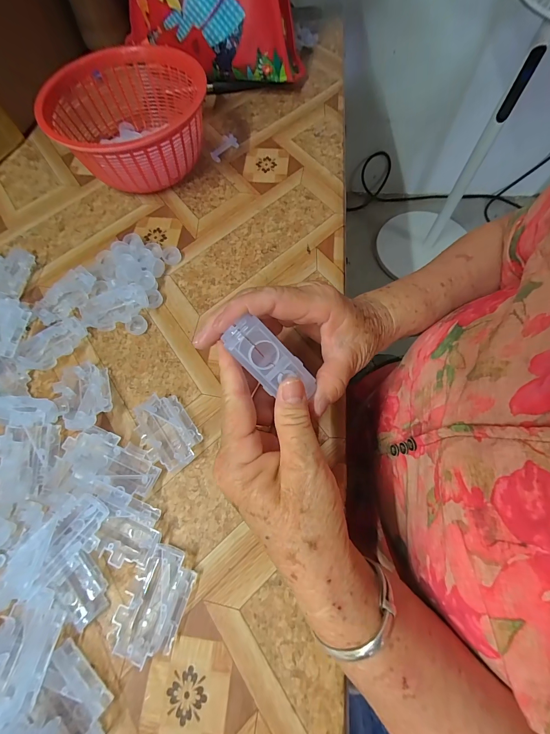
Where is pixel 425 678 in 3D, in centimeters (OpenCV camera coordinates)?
(8.0, 16.5, 16.3)

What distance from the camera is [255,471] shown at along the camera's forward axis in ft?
0.57

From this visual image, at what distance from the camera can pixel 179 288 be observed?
0.34 metres

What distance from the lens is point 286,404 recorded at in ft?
0.60

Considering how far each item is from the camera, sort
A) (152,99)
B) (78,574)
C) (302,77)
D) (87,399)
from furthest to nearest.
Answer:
1. (302,77)
2. (152,99)
3. (87,399)
4. (78,574)

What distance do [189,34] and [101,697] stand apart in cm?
73.5

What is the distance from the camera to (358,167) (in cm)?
155.5

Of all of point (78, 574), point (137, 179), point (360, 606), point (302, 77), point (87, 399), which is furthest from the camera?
point (302, 77)

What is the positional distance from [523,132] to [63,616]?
152.9 centimetres

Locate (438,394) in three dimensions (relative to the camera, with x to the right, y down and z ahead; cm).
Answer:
(12.9, 2.2, 24.2)

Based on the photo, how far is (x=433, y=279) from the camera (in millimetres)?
291

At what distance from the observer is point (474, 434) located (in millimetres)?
198

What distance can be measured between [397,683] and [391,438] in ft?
0.58

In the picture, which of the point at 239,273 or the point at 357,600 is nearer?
the point at 357,600

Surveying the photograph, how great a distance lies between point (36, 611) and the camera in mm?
218

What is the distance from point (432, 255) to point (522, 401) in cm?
151.4

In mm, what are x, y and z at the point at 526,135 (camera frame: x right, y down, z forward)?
(821, -754, 1005)

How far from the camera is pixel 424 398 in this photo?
25.8 cm

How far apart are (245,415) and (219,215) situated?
0.30 metres

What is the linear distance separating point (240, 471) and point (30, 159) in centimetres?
55.4

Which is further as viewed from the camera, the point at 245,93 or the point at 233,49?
the point at 245,93

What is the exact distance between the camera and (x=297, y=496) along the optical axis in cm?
16.4

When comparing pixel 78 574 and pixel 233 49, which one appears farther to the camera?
pixel 233 49
